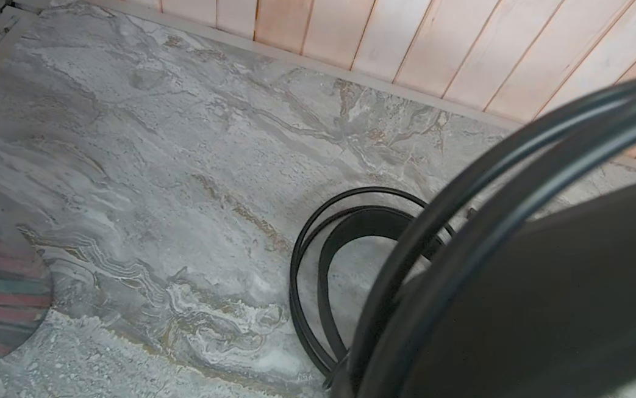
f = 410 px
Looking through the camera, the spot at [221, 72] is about 0.49 meters away.
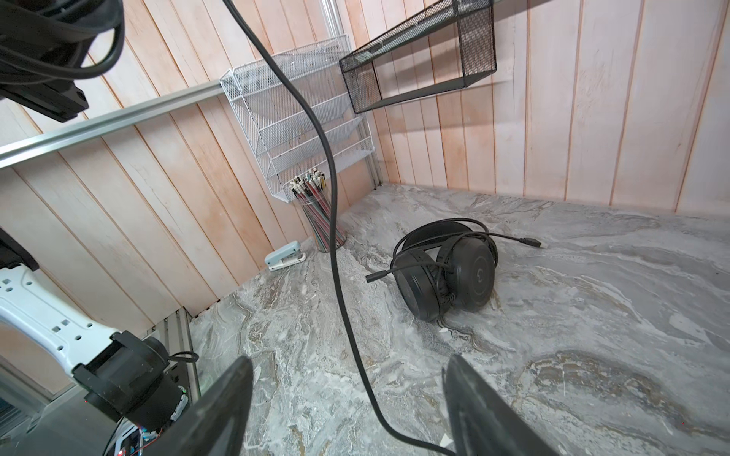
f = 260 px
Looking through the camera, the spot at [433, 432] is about 0.28 meters away.
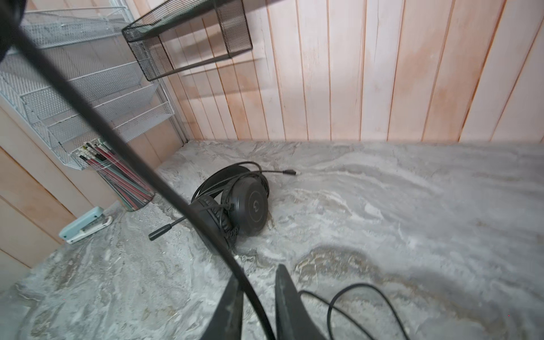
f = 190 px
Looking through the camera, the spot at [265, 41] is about 0.52 meters away.
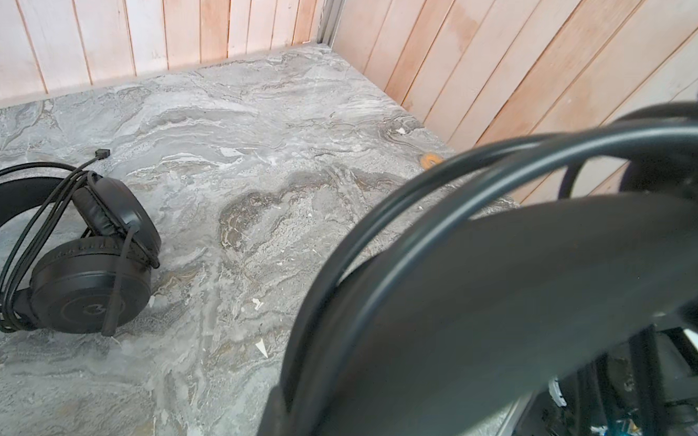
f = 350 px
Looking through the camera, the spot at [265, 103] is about 0.64 meters away.
